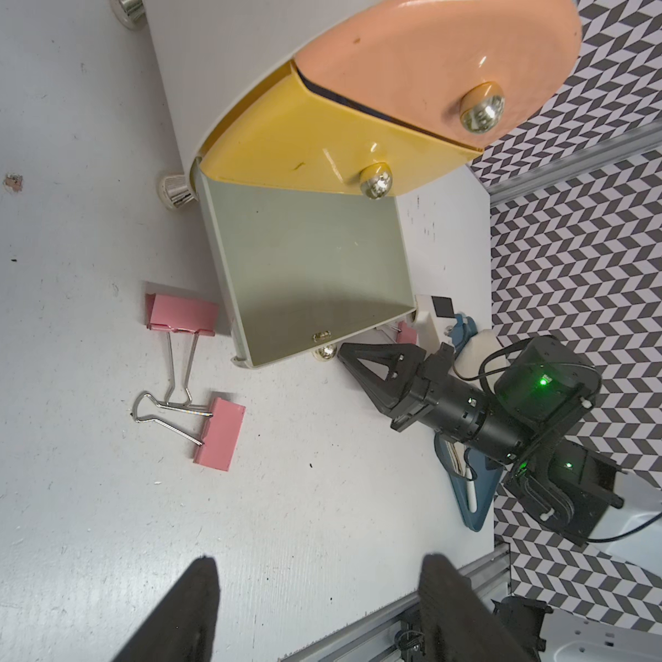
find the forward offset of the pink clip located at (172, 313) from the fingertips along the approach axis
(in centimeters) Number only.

20.3

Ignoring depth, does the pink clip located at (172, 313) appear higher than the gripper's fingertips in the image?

yes

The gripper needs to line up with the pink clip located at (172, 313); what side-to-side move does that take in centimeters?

left 9.7

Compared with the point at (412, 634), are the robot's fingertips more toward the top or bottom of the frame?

top

